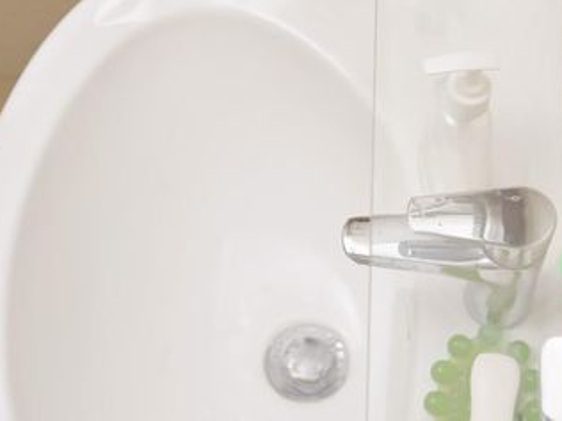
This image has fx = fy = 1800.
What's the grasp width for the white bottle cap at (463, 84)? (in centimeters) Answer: 5 cm.
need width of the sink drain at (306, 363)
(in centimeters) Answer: 6 cm.
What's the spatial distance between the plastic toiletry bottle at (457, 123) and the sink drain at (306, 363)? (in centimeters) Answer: 27 cm.
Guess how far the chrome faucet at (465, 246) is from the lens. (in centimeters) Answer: 123 cm.
